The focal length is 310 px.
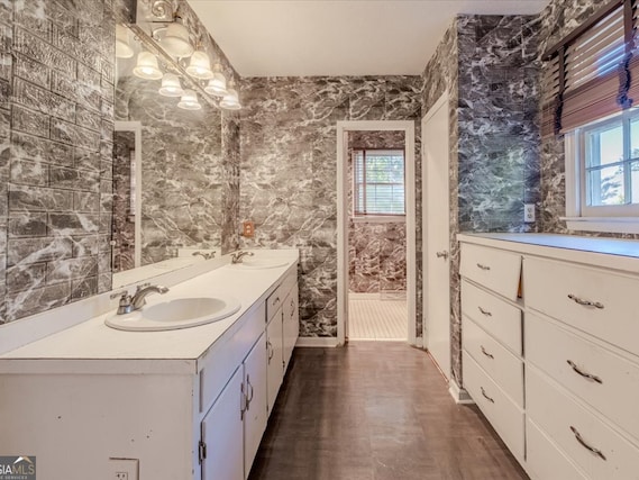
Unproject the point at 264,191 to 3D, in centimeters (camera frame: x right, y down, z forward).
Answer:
(-51, -45, 293)

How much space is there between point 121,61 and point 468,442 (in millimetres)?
2492

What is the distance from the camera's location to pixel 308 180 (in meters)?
2.92

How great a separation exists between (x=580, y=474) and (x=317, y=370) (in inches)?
67.5

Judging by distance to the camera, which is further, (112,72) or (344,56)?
(344,56)

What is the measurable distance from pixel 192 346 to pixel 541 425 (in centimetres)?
134

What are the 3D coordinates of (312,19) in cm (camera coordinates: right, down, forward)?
(-4, -146, 208)

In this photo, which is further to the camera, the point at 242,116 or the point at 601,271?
the point at 242,116

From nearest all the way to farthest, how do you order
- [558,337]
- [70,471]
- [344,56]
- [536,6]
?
[70,471], [558,337], [536,6], [344,56]

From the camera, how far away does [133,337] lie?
37.6 inches

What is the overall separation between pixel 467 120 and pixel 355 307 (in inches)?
114

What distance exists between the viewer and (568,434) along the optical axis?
1.07m

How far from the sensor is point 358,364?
2557 millimetres

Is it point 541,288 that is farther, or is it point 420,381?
point 420,381

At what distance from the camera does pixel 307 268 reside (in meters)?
2.94

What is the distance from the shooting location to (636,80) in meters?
1.34

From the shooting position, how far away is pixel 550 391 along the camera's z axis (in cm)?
116

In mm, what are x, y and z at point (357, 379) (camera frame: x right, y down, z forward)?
(284, 1031, 2317)

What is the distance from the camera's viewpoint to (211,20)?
212 cm

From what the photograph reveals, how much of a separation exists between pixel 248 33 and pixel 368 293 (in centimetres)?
355

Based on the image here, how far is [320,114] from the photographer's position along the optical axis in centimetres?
289

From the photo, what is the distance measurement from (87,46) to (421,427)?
7.72ft

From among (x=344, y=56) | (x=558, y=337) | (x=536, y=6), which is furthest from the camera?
(x=344, y=56)
